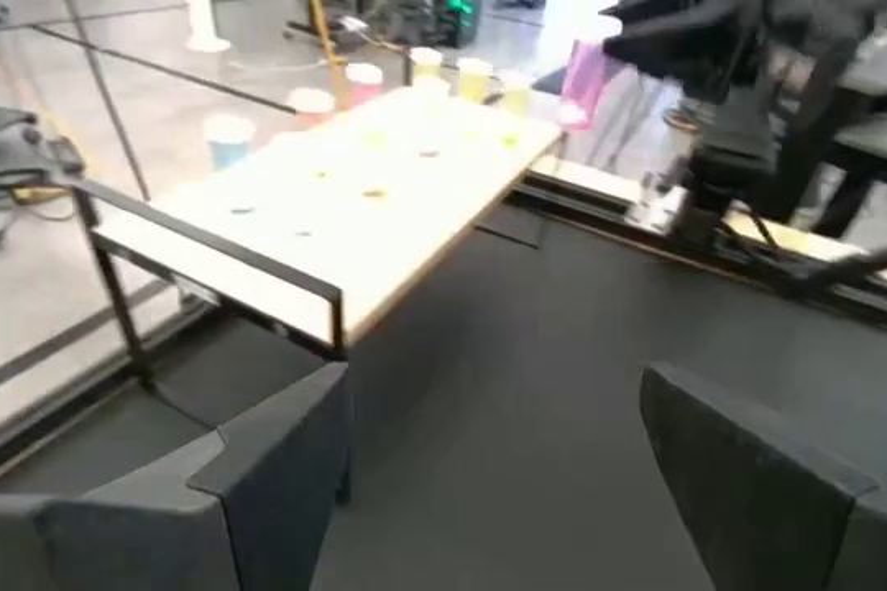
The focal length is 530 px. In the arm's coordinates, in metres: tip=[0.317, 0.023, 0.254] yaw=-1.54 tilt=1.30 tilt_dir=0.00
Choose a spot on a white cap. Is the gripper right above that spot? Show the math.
White cap: at (311, 100)
Where the gripper would land: below the picture
Error right in the picture ≈ -0.108 m
Error up in the picture ≈ 0.338 m
Picture right, in the arm's axes = (cos(yaw), sin(yaw)) = (cos(-1.54), sin(-1.54)) = (0.031, -1.000)
Picture up, in the arm's axes = (-sin(yaw), cos(yaw)) = (1.000, 0.031)
Move = error right × picture right + error up × picture up = -0.108 × (0.031, -1.000) + 0.338 × (1.000, 0.031) = (0.335, 0.118) m
Target = tip + move = (0.317, 0.023) + (0.335, 0.118) = (0.652, 0.141) m
Distance to move = √(0.335² + 0.118²) = 0.355 m
Lined up (within 0.02 m)? 0.355 ≥ 0.02, so no
